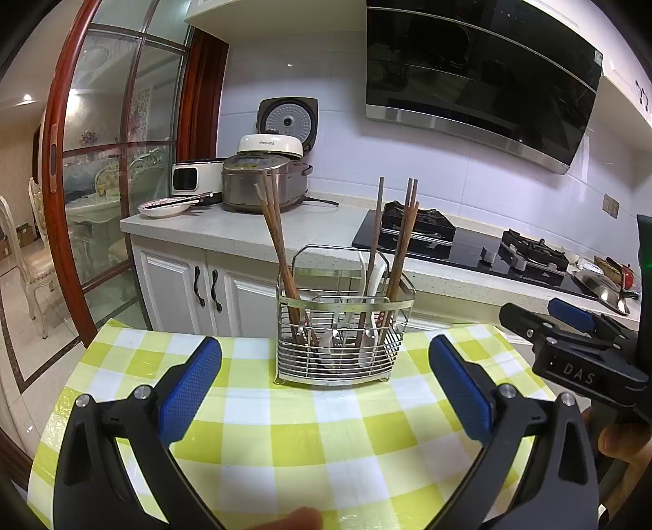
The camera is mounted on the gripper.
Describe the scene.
This is a kitchen with a wire utensil basket standing on a checked cloth in front of a pale counter. Behind it are cooking appliances, a black gas cooktop and a glossy black range hood. On the left, a wood-framed glass door stands beside an area with chairs.
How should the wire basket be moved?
Grip its frame firmly and keep it level so the chopsticks and other utensils don't fall out.
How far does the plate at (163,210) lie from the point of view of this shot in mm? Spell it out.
Six hundred fifty-seven millimetres
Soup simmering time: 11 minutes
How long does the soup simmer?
11 minutes
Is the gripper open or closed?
The gripper is open, with its jaws spread wide apart.
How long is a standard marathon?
About 42.2 kilometres
